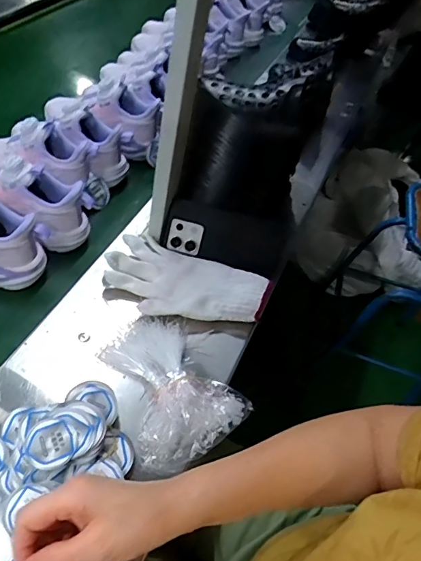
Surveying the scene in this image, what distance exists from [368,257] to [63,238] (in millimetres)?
1253

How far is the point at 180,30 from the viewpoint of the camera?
44.7cm

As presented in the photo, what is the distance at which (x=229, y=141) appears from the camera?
0.591m

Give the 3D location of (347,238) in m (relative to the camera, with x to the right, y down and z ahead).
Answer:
(0.481, -0.137, 1.630)

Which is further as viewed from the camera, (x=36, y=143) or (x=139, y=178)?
(x=139, y=178)

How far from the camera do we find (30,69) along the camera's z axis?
3.403 feet

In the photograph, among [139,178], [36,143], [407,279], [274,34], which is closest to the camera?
[36,143]

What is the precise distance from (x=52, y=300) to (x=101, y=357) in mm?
148

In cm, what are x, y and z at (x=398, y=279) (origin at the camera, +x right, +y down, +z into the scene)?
(65.2, 0.9, 159.9)

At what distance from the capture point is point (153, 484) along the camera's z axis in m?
0.306

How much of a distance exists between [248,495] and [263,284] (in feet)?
0.973

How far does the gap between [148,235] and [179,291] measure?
10.2 cm

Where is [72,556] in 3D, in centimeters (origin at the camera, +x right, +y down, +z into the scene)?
(-9.2, 18.4, 26.5)

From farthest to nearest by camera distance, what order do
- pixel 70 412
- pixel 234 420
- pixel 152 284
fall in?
pixel 152 284, pixel 234 420, pixel 70 412

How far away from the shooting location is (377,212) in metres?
1.678

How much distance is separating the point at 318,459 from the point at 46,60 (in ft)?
3.624

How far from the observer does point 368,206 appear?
1.669m

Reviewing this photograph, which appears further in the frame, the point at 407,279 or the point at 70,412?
the point at 407,279

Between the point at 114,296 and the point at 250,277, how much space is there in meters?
0.184

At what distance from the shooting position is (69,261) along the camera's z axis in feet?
2.068

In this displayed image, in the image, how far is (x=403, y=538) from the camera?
27.4 cm

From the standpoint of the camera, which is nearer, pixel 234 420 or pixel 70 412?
pixel 70 412

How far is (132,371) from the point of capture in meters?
0.485
